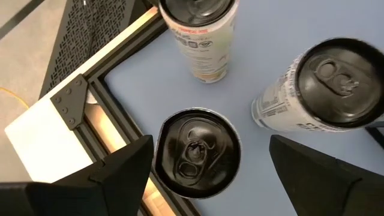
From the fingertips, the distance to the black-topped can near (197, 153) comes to 1 cm.
